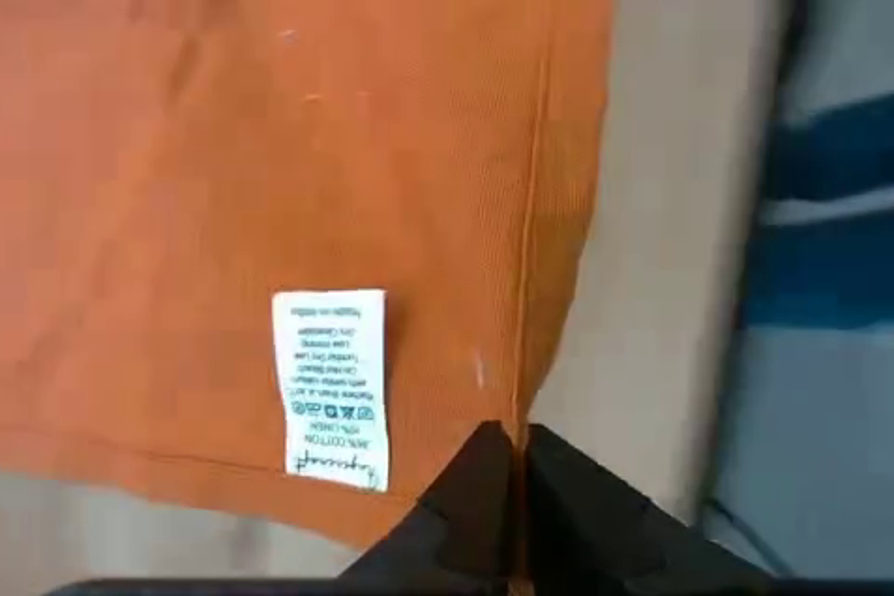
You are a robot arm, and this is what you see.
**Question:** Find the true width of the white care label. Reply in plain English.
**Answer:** It measures about 3.8 cm.

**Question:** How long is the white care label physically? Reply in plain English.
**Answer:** 7.2 cm end to end.

